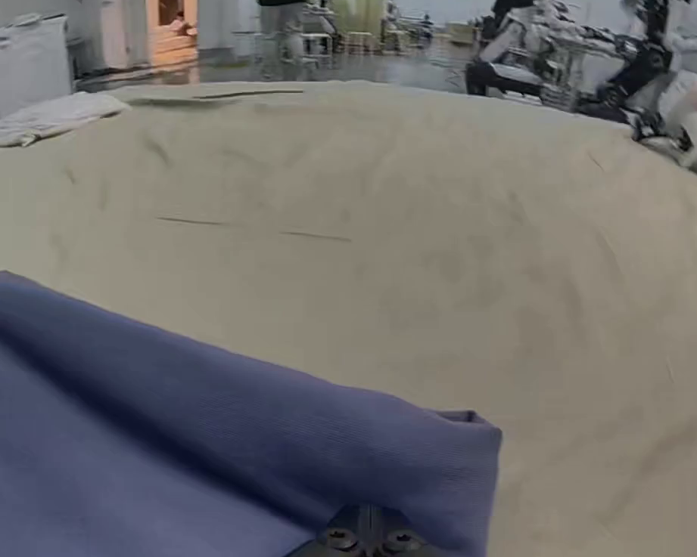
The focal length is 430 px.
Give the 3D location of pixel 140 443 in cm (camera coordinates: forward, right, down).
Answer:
(11.0, -6.1, 4.6)

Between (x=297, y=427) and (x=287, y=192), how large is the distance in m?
0.262

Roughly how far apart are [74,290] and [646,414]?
0.314 m

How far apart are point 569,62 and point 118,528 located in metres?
4.477

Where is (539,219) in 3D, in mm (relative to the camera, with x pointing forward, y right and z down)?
(323, 152, -50)

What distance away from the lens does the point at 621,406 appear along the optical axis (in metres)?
0.163

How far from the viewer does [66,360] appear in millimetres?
117

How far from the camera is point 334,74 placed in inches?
180.21

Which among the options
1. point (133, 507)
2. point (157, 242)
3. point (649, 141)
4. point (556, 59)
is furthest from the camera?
point (556, 59)

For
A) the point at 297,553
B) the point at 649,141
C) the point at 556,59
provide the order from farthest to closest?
the point at 556,59, the point at 649,141, the point at 297,553

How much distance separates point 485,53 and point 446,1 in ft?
9.692

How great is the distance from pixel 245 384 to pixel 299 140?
0.406 m

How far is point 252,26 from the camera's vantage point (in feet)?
19.805

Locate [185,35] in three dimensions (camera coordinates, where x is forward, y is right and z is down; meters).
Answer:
(6.252, -2.770, -4.141)

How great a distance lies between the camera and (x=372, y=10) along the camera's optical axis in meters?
5.767

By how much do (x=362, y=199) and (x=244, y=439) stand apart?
254 millimetres

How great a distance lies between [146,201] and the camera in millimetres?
331

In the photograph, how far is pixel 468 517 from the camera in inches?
3.83

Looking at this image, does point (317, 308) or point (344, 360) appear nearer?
point (344, 360)

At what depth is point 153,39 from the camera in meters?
6.183

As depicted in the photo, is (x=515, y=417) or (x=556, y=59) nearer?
(x=515, y=417)

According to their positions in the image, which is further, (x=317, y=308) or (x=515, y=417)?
(x=317, y=308)

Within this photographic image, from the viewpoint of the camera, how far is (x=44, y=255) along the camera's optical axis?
26.2 centimetres
